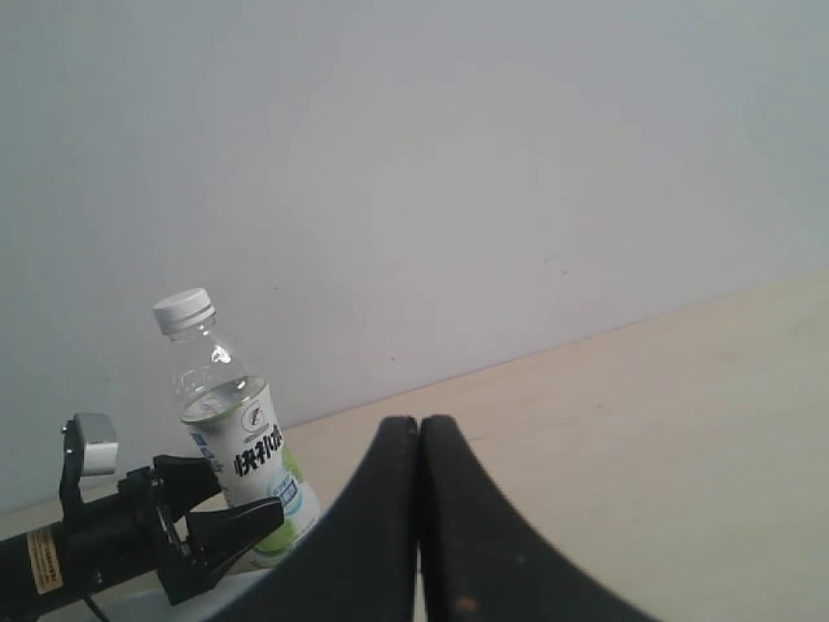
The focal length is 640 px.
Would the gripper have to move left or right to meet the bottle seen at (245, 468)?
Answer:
left
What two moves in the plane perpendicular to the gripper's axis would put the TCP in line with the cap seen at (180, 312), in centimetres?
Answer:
15.9cm to the left and 10.0cm down
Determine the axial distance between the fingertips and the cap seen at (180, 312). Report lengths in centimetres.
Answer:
31.3cm
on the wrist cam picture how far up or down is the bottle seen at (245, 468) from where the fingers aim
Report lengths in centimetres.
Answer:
21.6cm down
